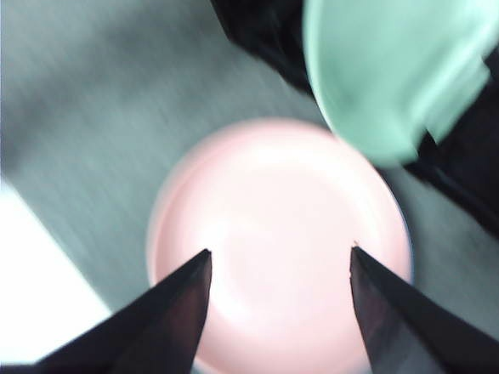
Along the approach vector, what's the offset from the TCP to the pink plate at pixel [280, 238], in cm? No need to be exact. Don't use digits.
Eighteen centimetres.
